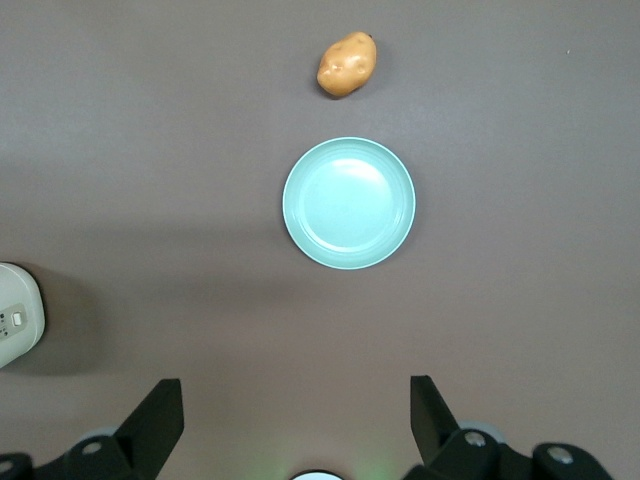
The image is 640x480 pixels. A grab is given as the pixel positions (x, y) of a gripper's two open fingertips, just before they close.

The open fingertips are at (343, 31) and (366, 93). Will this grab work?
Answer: Yes

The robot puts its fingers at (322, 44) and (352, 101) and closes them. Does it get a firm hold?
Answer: Yes

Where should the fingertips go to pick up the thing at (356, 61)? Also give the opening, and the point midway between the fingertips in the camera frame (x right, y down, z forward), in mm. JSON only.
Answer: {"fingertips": [[331, 40], [363, 94]], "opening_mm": 86, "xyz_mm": [32, -245, 543]}

